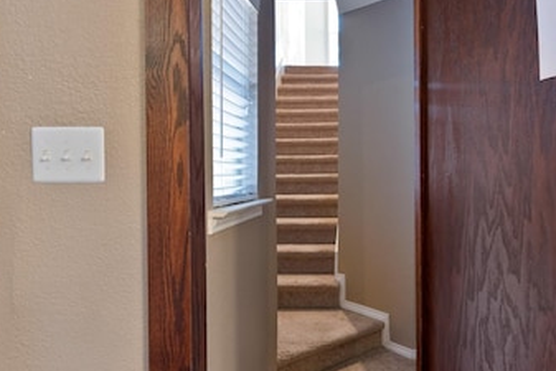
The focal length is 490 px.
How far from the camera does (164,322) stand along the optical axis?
111 cm

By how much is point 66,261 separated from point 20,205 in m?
0.15

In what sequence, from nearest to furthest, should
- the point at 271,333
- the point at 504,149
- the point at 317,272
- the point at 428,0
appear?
the point at 504,149
the point at 428,0
the point at 271,333
the point at 317,272

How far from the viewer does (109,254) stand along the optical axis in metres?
1.14

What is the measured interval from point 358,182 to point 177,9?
238 centimetres

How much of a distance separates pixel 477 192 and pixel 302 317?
2.44 meters

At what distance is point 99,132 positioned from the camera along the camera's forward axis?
3.69 ft

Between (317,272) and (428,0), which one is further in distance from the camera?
(317,272)

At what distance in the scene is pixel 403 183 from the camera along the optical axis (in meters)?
2.99

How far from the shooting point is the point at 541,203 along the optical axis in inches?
30.1

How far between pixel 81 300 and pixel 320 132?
3545 mm

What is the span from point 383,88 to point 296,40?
10.9ft

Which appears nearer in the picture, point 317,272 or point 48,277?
point 48,277

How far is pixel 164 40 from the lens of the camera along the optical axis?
1.10 metres

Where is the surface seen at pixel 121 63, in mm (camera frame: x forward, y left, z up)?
(1125, 320, 261)

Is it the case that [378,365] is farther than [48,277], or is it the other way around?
[378,365]

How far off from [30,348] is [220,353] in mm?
566

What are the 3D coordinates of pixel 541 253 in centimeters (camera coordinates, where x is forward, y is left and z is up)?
(77, -45, -12)

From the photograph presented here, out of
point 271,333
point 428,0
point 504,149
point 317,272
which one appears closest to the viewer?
point 504,149

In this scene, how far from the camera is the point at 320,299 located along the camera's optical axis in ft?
10.9

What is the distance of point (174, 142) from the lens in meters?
1.10

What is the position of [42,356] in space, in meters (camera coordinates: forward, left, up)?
(1.16, 0.49, -0.37)

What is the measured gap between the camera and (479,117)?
90 centimetres
